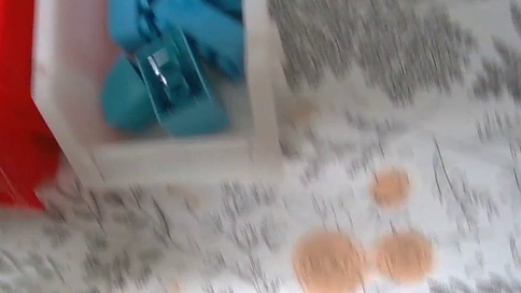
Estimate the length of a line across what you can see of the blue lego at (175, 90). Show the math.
True size ≈ 3.3 cm
Endpoints: (152, 103), (205, 75)
Apparent size = √((205 − 152)² + (103 − 75)²) = 60 px
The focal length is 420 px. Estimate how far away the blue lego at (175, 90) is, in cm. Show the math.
Depth = focal length × true size / apparent size = 420 × 3.3 / 60 = 23.1 cm
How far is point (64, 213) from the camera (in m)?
0.294
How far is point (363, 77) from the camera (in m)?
0.245
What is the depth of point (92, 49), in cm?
25.2
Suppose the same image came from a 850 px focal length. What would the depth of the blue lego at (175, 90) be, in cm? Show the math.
Depth = focal length × true size / apparent size = 850 × 3.3 / 60 = 46.8 cm
